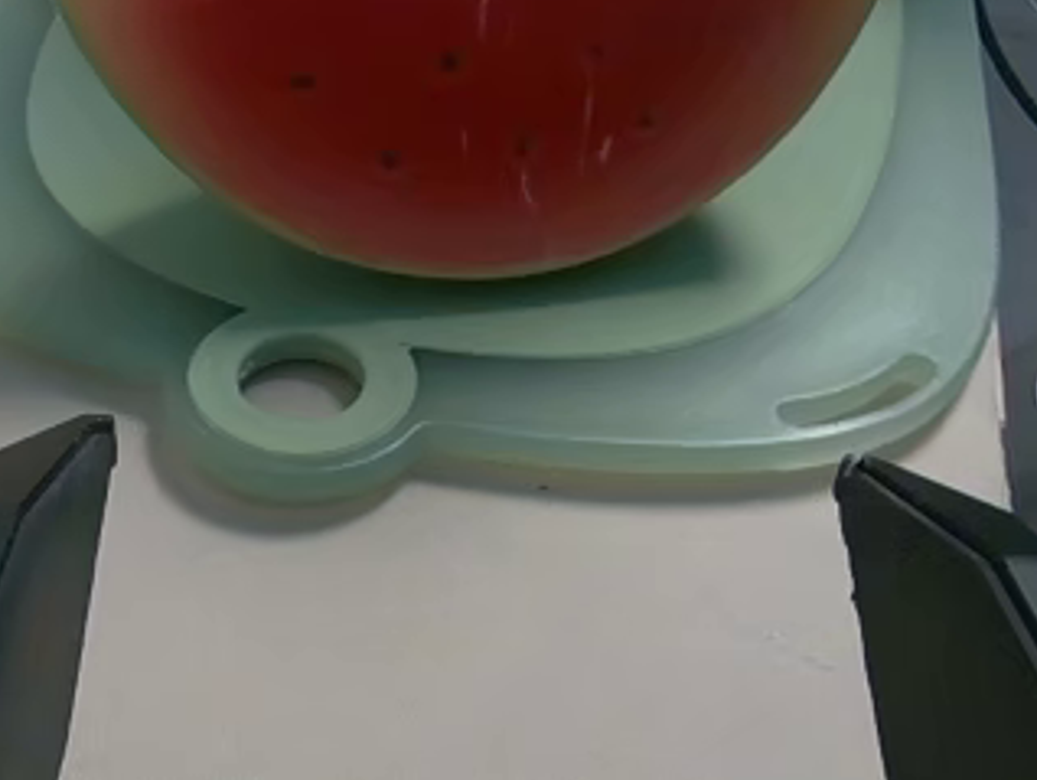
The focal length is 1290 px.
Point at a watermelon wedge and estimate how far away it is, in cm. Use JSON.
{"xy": [480, 70], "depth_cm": 18.9}
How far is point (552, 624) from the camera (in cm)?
17.4
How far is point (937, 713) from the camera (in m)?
0.104
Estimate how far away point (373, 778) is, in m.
0.159
